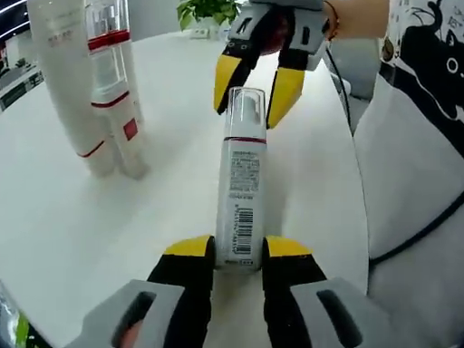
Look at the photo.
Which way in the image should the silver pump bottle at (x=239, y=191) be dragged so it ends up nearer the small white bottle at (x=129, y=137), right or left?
left
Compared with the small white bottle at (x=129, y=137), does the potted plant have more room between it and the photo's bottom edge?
yes
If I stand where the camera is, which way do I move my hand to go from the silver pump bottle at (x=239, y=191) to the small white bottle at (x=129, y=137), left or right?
left
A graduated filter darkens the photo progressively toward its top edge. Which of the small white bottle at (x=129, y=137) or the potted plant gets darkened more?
the potted plant
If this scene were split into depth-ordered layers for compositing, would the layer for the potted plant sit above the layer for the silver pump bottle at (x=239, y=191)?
no
